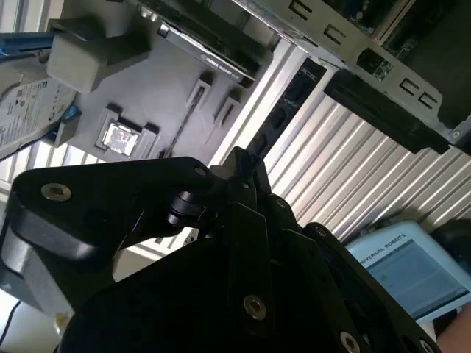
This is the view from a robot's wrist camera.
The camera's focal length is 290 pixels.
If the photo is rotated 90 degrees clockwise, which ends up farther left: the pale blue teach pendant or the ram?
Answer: The pale blue teach pendant
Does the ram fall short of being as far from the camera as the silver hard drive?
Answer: Yes
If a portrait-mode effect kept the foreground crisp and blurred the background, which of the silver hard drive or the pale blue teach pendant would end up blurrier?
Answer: The pale blue teach pendant
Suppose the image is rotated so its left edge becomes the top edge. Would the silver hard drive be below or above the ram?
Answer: Above
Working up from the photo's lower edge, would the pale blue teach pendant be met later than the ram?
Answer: No
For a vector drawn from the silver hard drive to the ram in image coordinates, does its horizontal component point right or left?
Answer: Right
